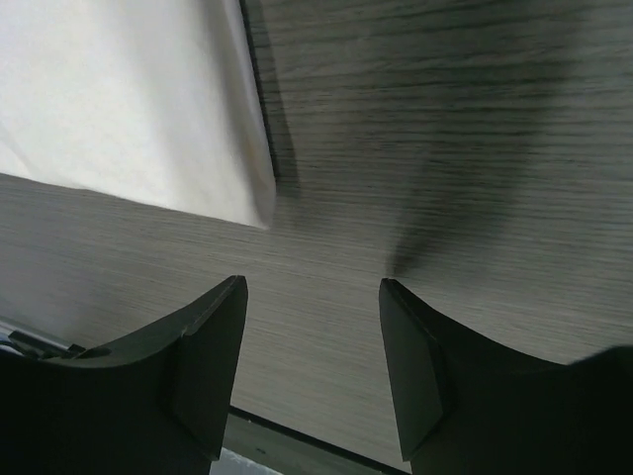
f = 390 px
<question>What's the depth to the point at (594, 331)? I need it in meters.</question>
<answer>0.129 m from the camera.</answer>
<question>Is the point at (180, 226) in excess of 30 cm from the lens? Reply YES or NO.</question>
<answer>NO.</answer>
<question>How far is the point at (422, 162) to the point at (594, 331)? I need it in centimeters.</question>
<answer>Looks like 8.3 cm.</answer>
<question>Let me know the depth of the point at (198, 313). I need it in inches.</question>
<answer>Around 3.9 in.</answer>
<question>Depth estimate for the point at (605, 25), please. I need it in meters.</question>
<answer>Depth: 0.078 m.</answer>
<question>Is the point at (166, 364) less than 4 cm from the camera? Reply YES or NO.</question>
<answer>NO.</answer>
